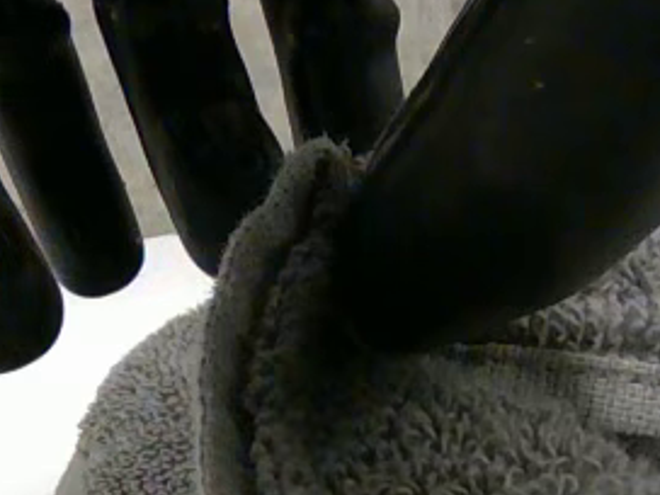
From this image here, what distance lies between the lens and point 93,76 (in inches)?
23.59

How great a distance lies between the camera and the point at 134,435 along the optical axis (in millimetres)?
213

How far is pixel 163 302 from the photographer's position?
1.572 feet

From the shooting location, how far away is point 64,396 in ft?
1.24

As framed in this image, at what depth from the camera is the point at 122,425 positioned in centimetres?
21.7

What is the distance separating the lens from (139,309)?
1.554 feet
